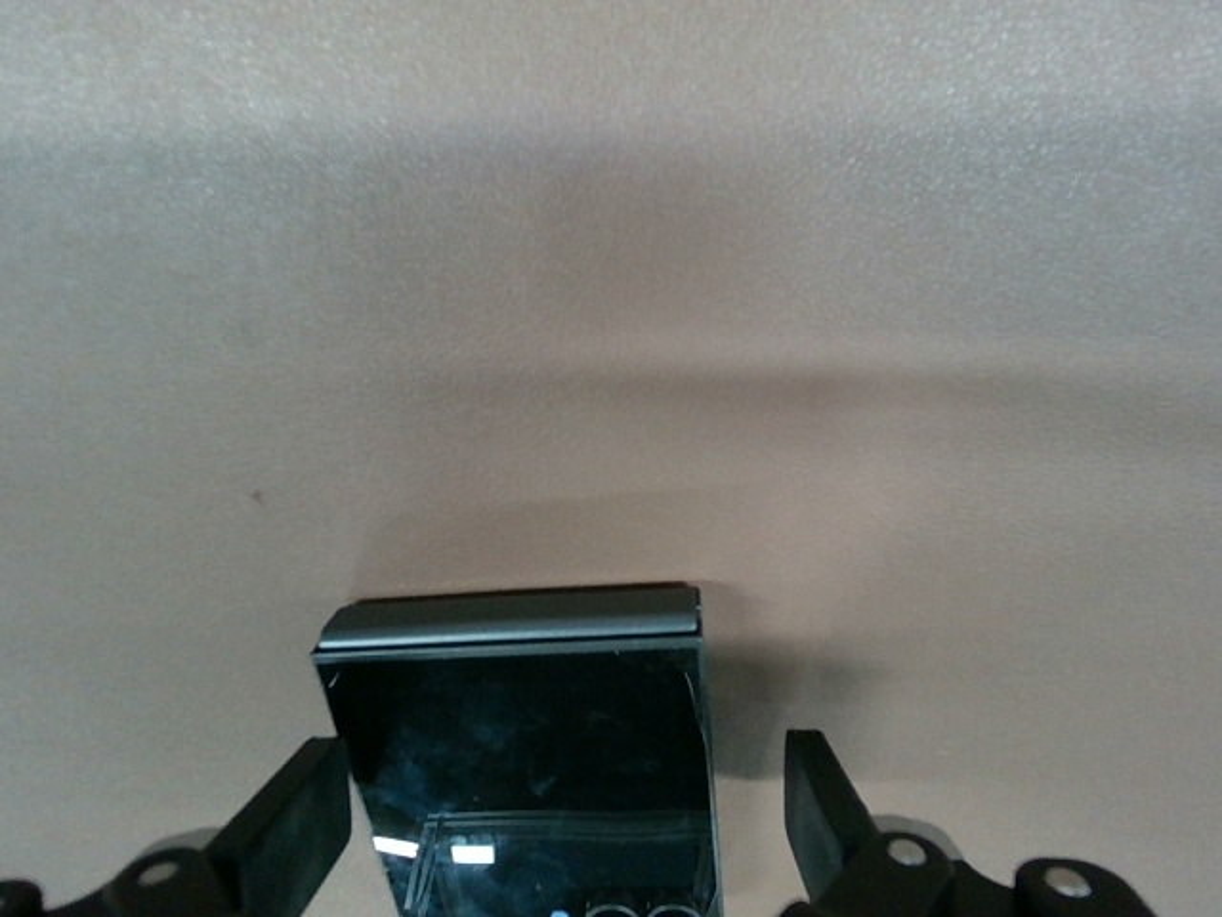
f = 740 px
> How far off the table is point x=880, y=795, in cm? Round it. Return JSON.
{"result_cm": 0}
